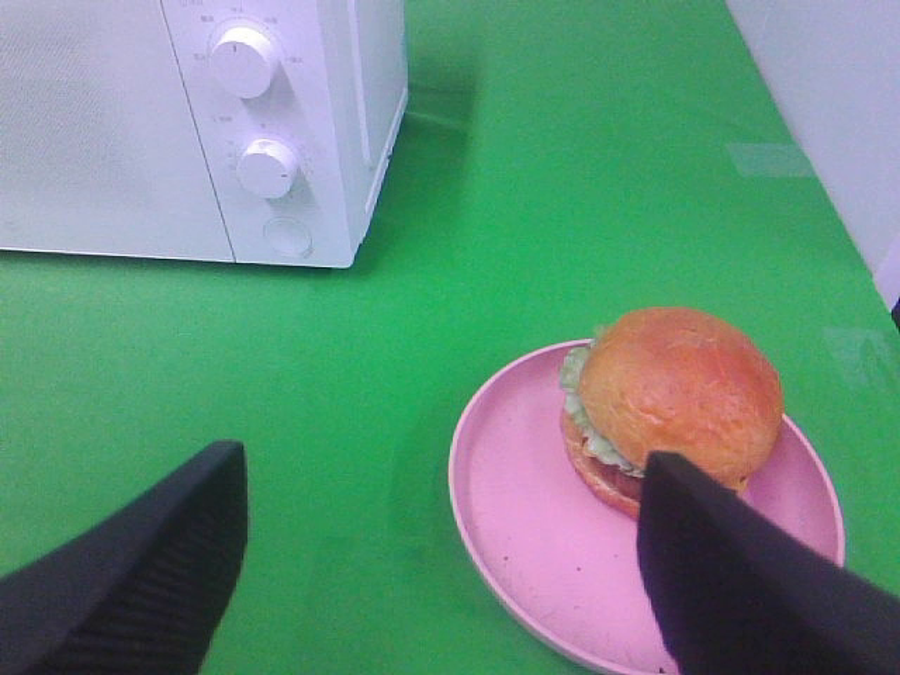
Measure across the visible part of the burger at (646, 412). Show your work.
Actual size ~ 11.1 cm
Edges: (564, 433), (780, 378)
Size in the image = sqrt((780 - 564)**2 + (433 - 378)**2) = 223 px
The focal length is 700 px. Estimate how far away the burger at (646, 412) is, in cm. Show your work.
Depth = focal length * actual size / size in the image = 700 * 11.1 / 223 = 34.8 cm
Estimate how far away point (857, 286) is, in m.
0.54
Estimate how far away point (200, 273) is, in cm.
56.0
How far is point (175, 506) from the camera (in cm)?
9.0
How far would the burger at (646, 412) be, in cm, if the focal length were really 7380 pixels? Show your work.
Depth = focal length * actual size / size in the image = 7380 * 11.1 / 223 = 367.3 cm
